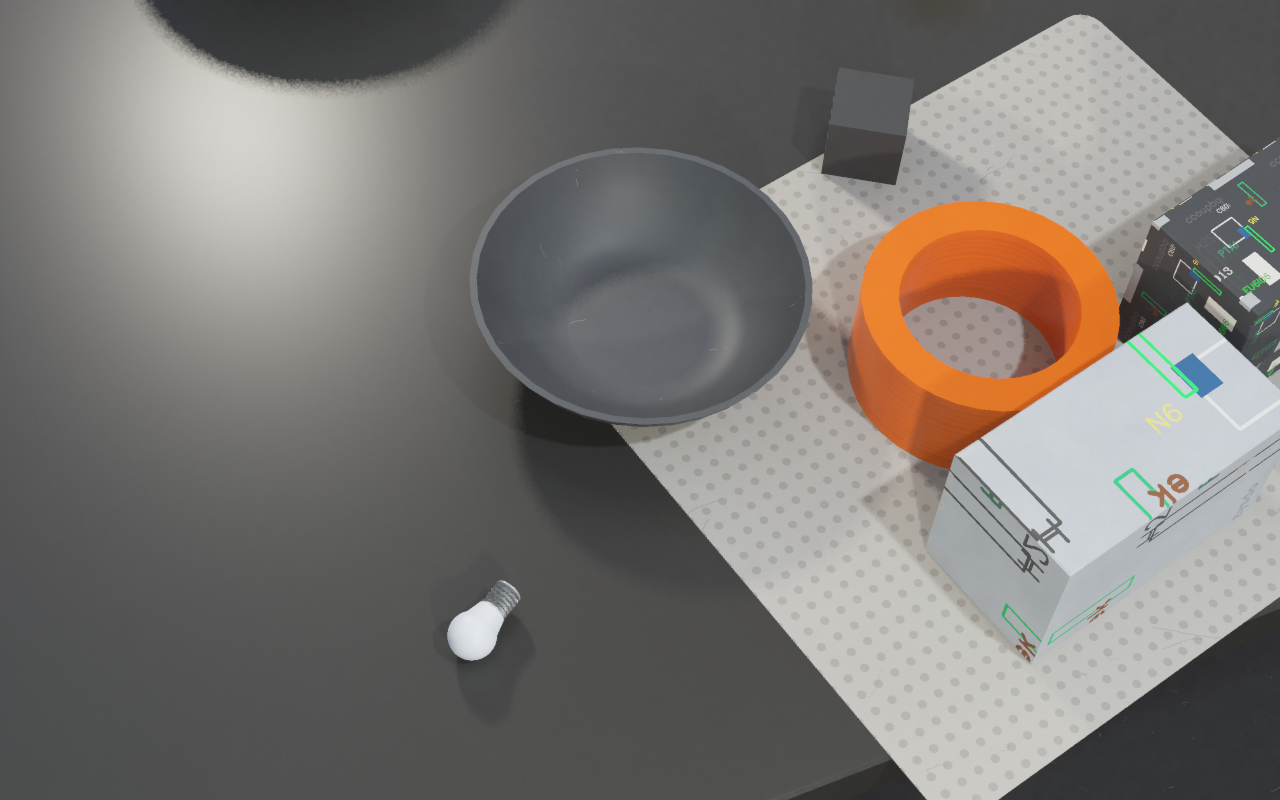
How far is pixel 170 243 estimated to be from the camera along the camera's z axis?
3.104 feet

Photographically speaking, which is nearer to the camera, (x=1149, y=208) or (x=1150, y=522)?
(x=1150, y=522)

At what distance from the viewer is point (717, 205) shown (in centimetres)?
93.8

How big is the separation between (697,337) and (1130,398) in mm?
192

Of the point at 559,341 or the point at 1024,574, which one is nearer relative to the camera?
the point at 1024,574

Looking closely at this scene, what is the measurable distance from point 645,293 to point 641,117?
105 millimetres

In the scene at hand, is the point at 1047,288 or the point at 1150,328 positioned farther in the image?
the point at 1047,288

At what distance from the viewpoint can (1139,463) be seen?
2.675 feet

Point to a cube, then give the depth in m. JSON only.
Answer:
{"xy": [867, 126], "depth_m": 0.954}

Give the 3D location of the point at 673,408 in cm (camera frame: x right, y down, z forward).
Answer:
(1.4, 0.4, 89.5)

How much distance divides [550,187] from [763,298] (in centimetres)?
10.4

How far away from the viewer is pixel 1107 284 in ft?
2.94

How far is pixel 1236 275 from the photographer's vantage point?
0.86m

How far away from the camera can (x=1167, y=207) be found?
981 mm

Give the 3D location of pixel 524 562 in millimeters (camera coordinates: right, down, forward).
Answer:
(-47, 66, 866)

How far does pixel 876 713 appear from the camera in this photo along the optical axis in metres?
0.83

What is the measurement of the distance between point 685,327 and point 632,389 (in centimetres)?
4.0

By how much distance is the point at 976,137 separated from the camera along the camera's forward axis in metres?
1.00
